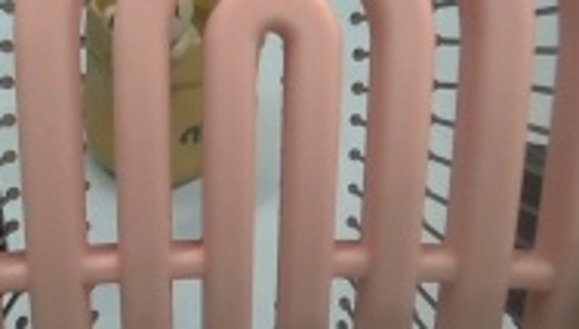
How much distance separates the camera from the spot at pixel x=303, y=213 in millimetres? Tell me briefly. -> Approximately 69 mm.
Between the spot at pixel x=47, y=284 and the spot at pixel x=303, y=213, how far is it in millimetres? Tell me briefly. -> Somewhere around 27 mm.
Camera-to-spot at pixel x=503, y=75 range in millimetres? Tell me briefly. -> That's 68 mm.
